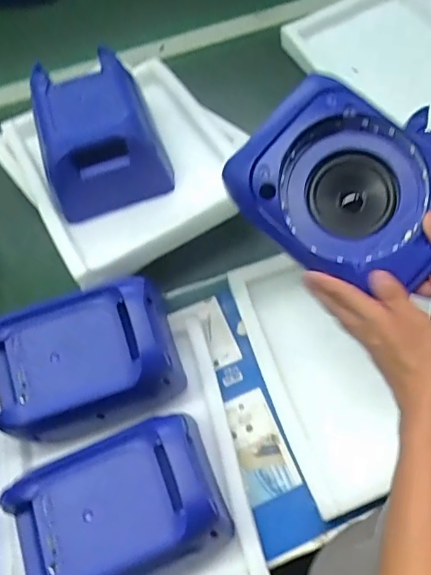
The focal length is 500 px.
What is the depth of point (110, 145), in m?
0.671
